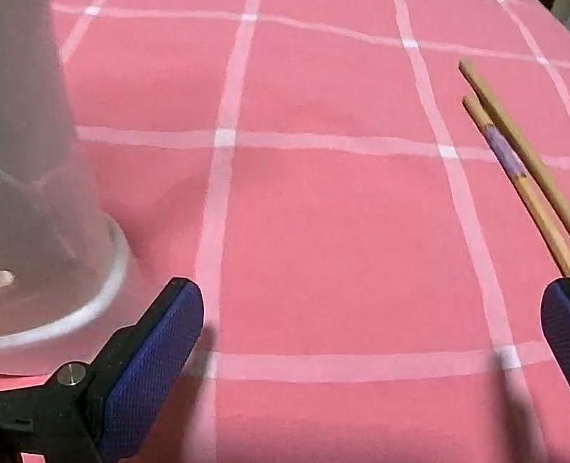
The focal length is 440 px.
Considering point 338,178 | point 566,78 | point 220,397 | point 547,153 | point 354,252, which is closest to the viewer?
point 220,397

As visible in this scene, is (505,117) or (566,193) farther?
(505,117)

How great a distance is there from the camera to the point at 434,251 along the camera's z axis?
0.165 m

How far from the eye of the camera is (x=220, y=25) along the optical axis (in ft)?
0.780

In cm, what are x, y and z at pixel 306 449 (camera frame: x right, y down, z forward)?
(0.4, 6.6, 11.9)

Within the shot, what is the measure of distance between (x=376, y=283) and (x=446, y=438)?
0.062 meters

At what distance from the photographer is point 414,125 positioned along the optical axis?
0.680 ft

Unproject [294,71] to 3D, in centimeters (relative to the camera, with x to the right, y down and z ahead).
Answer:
(0.4, -8.5, 22.1)

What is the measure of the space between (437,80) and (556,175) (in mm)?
90

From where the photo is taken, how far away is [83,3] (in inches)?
9.47

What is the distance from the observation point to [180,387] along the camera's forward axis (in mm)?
129

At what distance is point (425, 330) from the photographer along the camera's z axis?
14.5cm

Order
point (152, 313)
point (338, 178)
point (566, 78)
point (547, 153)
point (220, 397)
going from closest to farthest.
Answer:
point (152, 313) → point (220, 397) → point (338, 178) → point (547, 153) → point (566, 78)

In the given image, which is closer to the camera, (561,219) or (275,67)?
(561,219)

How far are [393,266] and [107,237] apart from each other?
4.01 inches

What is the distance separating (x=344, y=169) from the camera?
0.613ft

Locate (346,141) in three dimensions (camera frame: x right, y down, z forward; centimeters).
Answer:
(2.8, -4.2, 19.6)

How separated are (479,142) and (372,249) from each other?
0.309 ft

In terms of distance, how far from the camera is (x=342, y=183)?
0.597 feet

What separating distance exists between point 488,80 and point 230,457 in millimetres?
247

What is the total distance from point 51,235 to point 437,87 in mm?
214

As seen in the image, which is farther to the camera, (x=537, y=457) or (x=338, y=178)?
(x=338, y=178)

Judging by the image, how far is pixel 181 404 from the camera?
0.411ft
